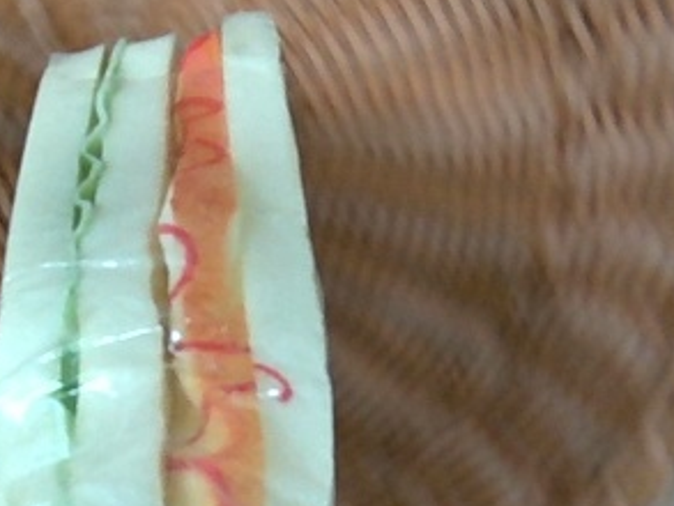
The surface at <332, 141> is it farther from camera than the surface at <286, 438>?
Yes.

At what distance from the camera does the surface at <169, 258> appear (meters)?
0.126 m.

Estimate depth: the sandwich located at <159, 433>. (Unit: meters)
0.111 m.

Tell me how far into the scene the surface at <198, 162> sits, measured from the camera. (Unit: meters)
0.139 m.

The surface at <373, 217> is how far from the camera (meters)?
0.234 m.

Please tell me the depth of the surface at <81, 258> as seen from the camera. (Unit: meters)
0.126 m.

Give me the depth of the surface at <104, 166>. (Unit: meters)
0.138 m.

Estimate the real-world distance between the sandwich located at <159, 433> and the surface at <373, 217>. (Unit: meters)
0.131 m.

